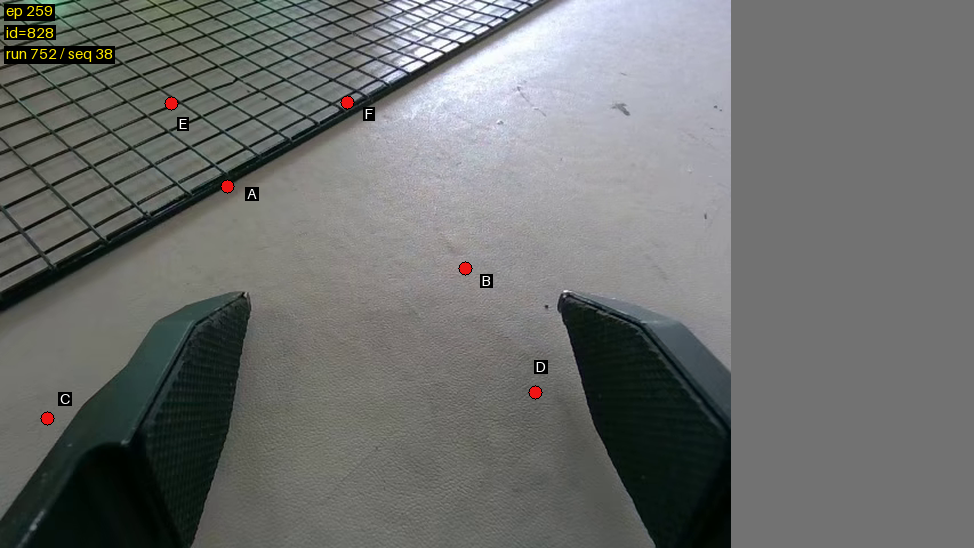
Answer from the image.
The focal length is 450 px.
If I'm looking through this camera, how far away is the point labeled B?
123 millimetres

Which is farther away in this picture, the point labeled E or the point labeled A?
the point labeled E

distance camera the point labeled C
88 millimetres

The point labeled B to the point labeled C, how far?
101 millimetres

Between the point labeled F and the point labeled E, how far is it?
62 millimetres

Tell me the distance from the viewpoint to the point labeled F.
169 millimetres

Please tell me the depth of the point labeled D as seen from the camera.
101 millimetres

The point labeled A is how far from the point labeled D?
101 millimetres

